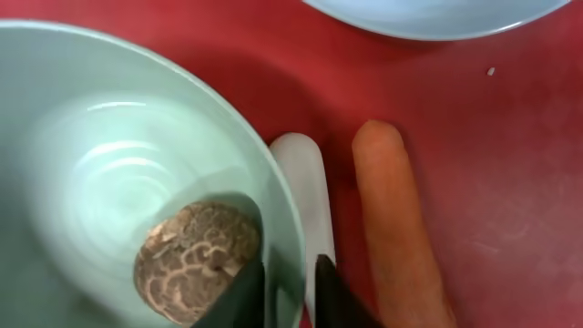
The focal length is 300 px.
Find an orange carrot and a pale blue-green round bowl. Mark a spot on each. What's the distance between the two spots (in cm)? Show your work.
Orange carrot: at (392, 219), depth ≈ 11.3 cm
Pale blue-green round bowl: at (108, 137), depth ≈ 10.9 cm
Gap in the image plane ≈ 11.1 cm
Depth gap = 11.3 − 10.9 = 0.4 cm
Distance = √(gap in the image plane² + depth gap²) = √(11.1² + 0.4²) = 11.1 cm
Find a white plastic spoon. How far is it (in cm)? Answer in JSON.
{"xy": [305, 182], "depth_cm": 10.8}
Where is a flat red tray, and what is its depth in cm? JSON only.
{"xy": [519, 182], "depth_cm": 13.7}
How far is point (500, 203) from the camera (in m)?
0.138
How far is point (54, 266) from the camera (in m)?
0.114
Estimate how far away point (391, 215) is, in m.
0.113
